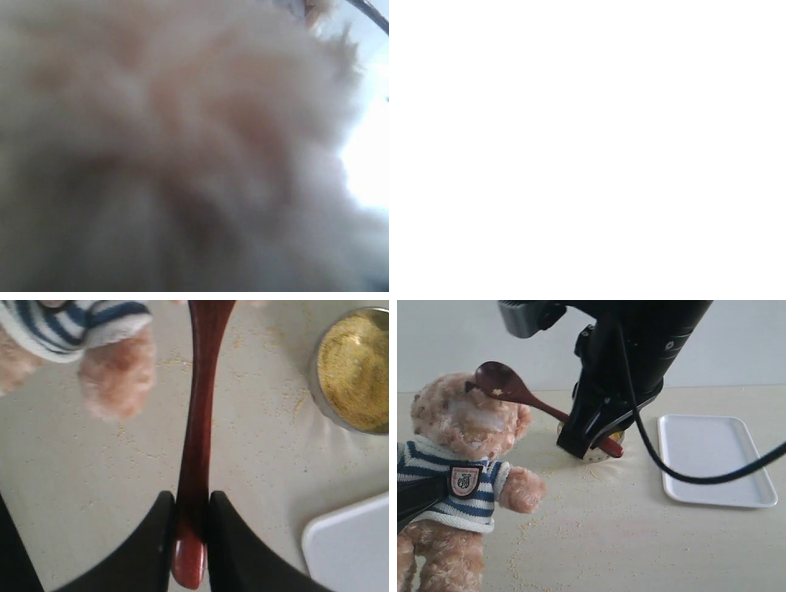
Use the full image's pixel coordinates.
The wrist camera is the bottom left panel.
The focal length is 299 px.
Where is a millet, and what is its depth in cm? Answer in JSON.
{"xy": [358, 367], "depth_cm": 34.9}
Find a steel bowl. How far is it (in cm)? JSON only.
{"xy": [317, 391], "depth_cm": 33.2}
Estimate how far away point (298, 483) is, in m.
0.384
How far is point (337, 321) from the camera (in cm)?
32.8
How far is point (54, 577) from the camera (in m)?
0.362
